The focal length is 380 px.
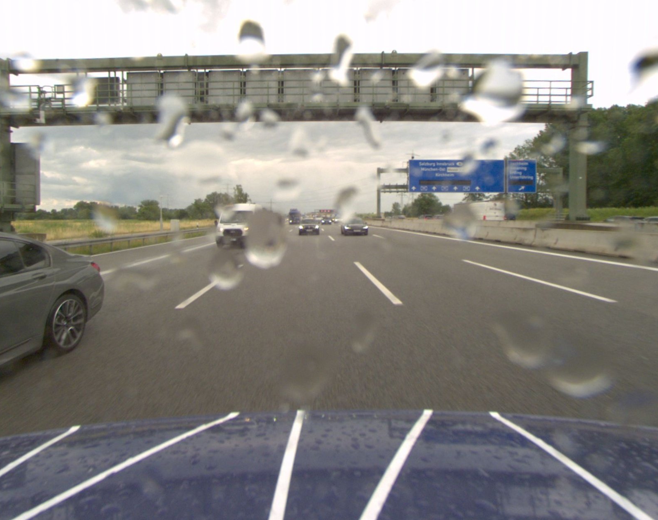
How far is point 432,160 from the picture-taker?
6436 cm

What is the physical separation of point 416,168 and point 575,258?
53.2m

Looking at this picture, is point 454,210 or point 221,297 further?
point 454,210

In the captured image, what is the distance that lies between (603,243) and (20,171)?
24625mm

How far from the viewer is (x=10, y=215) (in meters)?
16.8

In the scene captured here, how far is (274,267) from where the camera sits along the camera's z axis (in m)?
12.5

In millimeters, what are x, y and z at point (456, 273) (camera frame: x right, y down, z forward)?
(3534, 311, 10888)

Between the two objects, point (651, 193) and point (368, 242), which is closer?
point (368, 242)

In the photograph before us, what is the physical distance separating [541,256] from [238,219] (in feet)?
47.3

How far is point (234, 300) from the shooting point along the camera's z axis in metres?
7.59

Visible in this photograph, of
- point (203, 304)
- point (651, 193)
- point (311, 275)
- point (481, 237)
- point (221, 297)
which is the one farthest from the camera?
point (651, 193)

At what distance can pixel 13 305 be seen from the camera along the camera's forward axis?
3.49 m

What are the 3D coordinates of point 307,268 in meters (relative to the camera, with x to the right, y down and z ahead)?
(-0.73, 0.23, 12.25)

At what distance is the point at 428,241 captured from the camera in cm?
2331

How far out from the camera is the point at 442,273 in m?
10.9

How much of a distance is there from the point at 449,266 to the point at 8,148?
20.1 meters

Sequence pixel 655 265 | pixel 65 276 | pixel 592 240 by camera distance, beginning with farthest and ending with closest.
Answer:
pixel 592 240 → pixel 655 265 → pixel 65 276

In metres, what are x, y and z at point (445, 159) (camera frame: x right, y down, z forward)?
(19.69, -17.29, 64.60)

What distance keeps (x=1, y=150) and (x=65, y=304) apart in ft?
58.2

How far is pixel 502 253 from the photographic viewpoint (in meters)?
15.8

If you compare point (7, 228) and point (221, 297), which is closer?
point (221, 297)

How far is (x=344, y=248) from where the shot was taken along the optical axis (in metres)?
19.3

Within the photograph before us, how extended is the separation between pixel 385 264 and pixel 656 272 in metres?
7.04
